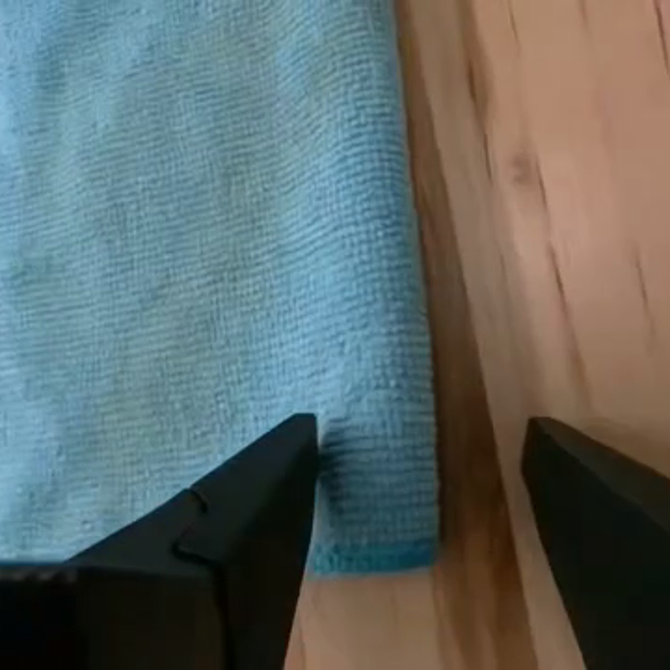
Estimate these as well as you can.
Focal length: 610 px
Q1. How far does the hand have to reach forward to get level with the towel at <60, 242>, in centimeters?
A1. Still 4.1 cm.

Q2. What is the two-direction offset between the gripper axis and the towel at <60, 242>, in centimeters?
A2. The gripper should go 8.4 cm left and 2.9 cm up.

